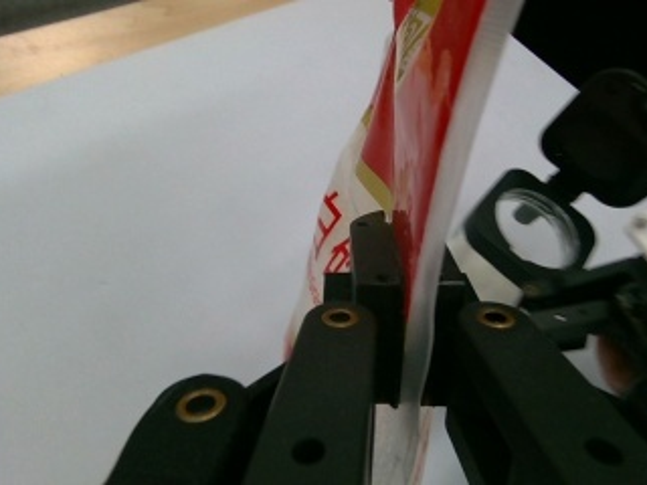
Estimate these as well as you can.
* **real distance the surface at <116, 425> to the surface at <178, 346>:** 5.1 cm
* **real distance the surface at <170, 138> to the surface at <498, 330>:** 31.3 cm
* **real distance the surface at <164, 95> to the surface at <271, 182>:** 11.2 cm
